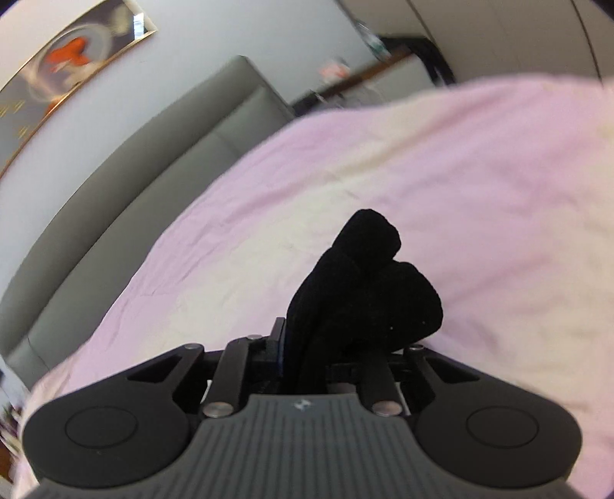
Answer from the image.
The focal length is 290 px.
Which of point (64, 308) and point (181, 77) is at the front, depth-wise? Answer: Point (64, 308) sits closer.
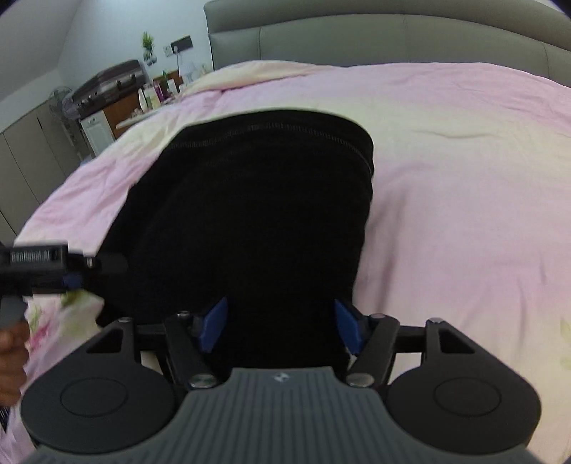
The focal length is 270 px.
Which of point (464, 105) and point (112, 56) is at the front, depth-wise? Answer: Point (464, 105) sits closer.
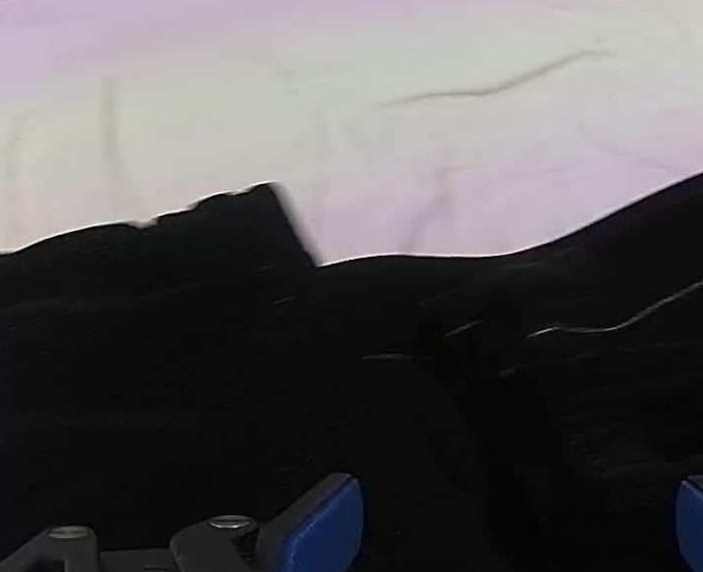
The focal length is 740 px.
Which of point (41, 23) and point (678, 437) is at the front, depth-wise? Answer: Point (678, 437) sits closer.
